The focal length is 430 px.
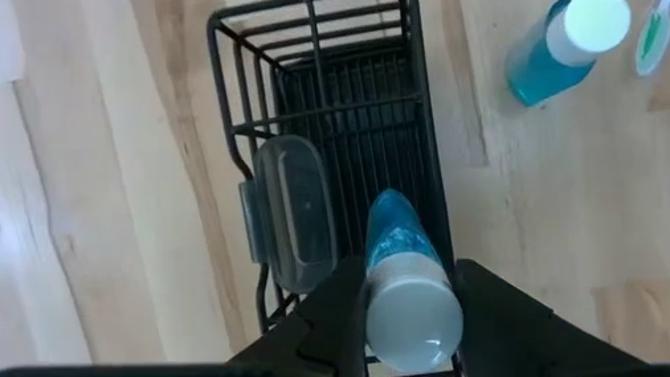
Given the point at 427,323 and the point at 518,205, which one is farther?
the point at 518,205

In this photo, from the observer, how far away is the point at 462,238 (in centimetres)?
25.2

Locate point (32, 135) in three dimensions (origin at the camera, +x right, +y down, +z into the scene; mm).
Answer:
(-197, -34, 296)

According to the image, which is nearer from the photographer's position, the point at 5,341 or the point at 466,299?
the point at 466,299

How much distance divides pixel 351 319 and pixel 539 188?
0.208m

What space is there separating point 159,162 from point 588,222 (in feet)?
0.869

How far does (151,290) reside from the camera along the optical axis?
284mm

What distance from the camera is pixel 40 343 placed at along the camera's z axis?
0.301m

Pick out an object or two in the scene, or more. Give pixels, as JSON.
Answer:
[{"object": "small black mesh holder", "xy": [339, 105]}, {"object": "clear little case", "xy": [290, 210]}]

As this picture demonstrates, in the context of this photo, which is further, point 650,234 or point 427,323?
point 650,234

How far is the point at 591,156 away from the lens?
0.237 m

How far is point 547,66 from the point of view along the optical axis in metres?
0.180

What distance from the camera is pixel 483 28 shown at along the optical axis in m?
0.246

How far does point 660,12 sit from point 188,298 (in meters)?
0.329

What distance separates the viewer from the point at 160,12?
0.915 ft

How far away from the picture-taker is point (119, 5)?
0.283 meters

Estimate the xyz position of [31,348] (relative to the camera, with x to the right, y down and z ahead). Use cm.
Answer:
(-20.6, 10.9, 30.3)

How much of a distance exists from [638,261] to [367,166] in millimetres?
169
